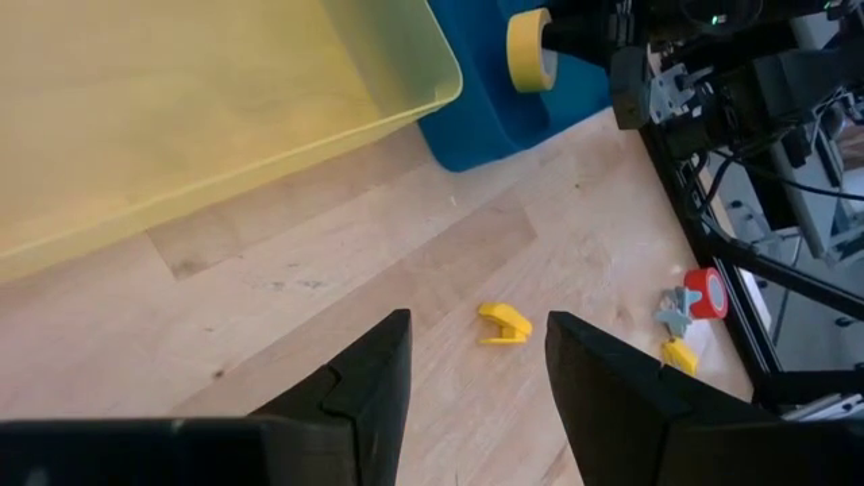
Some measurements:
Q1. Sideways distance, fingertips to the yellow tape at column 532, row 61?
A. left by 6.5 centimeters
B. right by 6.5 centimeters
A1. B

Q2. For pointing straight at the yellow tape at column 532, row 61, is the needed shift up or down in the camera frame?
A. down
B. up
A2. B

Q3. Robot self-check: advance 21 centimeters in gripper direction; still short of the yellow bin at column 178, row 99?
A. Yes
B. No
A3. B

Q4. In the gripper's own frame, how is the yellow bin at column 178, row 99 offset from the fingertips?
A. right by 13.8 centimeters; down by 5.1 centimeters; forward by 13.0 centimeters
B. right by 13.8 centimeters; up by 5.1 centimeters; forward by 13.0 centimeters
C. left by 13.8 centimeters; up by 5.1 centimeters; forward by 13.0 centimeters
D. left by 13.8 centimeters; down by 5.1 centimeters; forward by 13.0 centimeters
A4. C

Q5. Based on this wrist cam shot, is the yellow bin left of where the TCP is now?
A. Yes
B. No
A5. A

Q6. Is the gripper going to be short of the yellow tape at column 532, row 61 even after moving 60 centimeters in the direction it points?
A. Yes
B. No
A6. B

